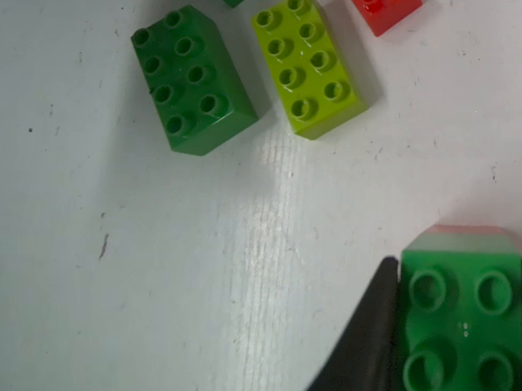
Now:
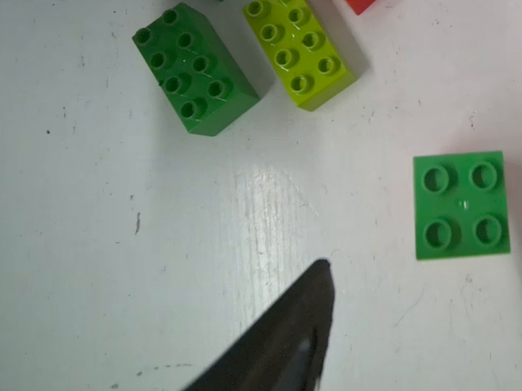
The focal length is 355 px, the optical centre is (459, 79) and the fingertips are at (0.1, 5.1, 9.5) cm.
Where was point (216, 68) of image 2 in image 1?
[213, 80]
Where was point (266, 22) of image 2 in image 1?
[273, 35]
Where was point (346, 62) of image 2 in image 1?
[357, 88]
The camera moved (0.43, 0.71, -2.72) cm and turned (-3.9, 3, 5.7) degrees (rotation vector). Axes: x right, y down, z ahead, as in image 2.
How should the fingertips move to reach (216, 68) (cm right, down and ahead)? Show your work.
In image 1: (213, 80)
Lens distortion: small
Without the rotation = (213, 80) rotated by (3.9, -3, -5.7) degrees = (185, 82)
Shift in x = 185 - 216 = -31 px
Pixels from centre = 185 - 459 = -274 px
Depth = (focal length * move right - pixels from centre * move ahead) / shift = (355 * 0.43 - (-274) * (-2.72)) / (-31) = (152.65 - 745.28) / (-31) = -592.63 / (-31) = 19.1 cm
Right of the camera = (x - centre x) * depth / focal length = (216 - 459) * 19.1 / 355 = -13.1 cm
Down from the camera = (y - centre y) * depth / focal length = (68 - 79) * 19.1 / 355 = -0.6 cm
From the fingertips = (right, down, depth) - fingertips = (-13.1, -0.6, 19.1) - (0.1, 5.1, 9.5) = (-13.2, -5.7, 9.6) cm
Between the fingers? no
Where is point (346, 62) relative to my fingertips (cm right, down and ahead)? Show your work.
In image 1: (357, 88)
Lens distortion: small, but non-square pixels can throw off triangulation
Depth ~ 20.3 cm
Right of the camera = (x - centre x) * depth / focal length = (346 - 459) * 20.3 / 355 = -6.5 cm
Down from the camera = (y - centre y) * depth / focal length = (62 - 79) * 20.3 / 355 = -1.0 cm
From the fingertips = (right, down, depth) - fingertips = (-6.5, -1.0, 20.3) - (0.1, 5.1, 9.5) = (-6.6, -6.1, 10.8) cm
Between the fingers? no
